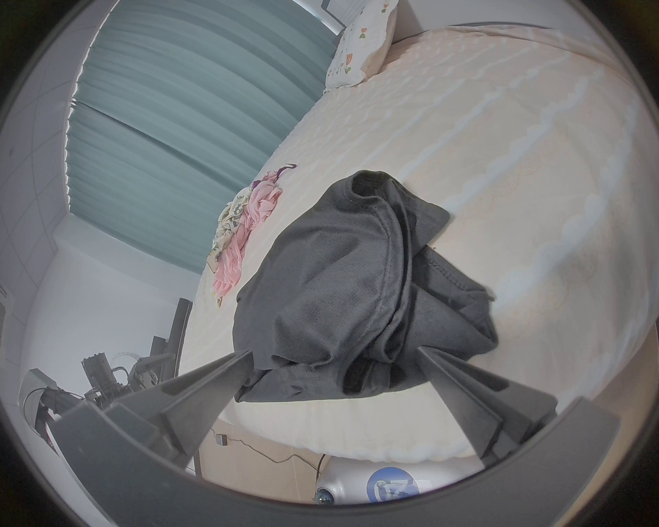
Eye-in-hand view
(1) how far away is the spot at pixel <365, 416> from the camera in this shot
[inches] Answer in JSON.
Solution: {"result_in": 4.2}
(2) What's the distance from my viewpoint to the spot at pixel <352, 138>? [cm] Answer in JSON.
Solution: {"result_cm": 29.5}
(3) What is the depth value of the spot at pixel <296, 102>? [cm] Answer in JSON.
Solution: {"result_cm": 110.5}
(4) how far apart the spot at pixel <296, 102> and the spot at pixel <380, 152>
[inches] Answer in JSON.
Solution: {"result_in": 58.1}
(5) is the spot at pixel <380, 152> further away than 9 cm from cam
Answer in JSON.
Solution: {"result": true}
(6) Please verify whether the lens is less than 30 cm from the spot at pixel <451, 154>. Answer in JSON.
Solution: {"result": true}
